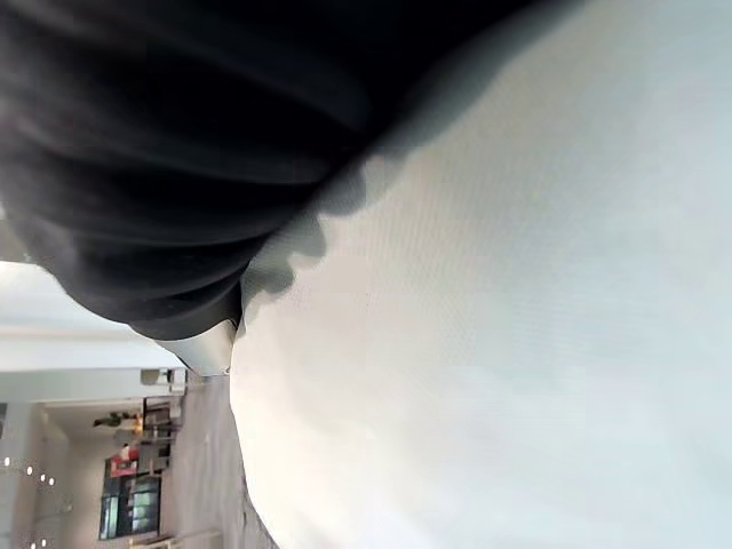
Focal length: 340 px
(1) In this picture, how far from the camera is the surface at (x=434, y=323)? [millimetres] A rough figure will do. Just the number.
Solution: 81
(2) In this picture, how far from the camera is the surface at (x=623, y=504)? [millimetres] A rough figure will do. Just the number.
Solution: 71
(3) In this picture, how far from the camera is the surface at (x=609, y=227)? [millimetres] A rough figure will do. Just the number.
Solution: 66
(4) In this picture, how far from the camera is the surface at (x=305, y=262)? [millimetres] A rough figure will do. Just the number.
Solution: 87
(5) In this picture, how far from the camera is the surface at (x=564, y=98)? [millimetres] A rough figure will do. Just the number.
Solution: 67
(6) In this picture, how far from the camera is the surface at (x=50, y=235)? [millimetres] A rough figure will do. Just the number.
Solution: 73
